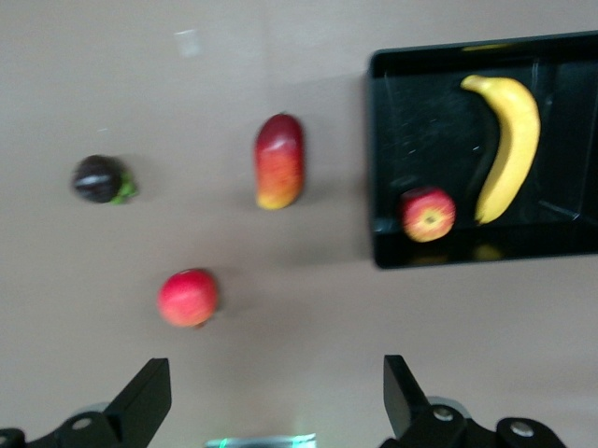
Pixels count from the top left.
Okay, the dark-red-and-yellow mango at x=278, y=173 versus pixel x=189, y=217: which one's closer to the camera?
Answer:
The dark-red-and-yellow mango at x=278, y=173
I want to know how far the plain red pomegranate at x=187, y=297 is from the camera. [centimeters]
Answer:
49.0 centimeters
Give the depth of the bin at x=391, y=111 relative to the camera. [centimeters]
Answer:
46.9 centimeters
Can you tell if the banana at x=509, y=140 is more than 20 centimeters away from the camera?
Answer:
Yes
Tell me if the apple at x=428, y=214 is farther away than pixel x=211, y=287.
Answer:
No
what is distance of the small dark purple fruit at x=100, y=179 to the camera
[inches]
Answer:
17.6 inches
